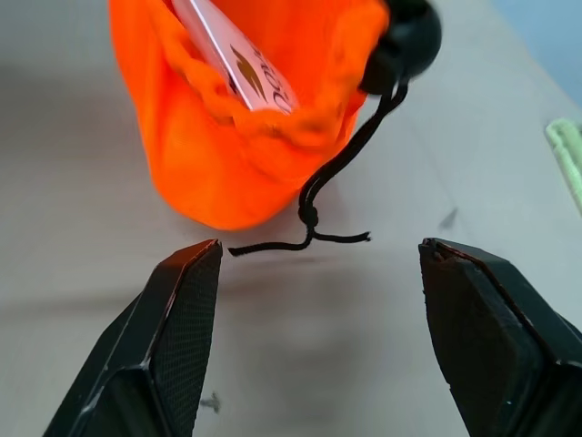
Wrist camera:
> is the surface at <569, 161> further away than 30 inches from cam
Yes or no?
No
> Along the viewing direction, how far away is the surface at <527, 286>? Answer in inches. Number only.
2.7
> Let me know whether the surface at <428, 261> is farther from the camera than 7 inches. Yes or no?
No
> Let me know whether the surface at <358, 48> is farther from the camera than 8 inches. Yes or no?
No
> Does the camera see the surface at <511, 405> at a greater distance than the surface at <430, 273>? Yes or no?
No
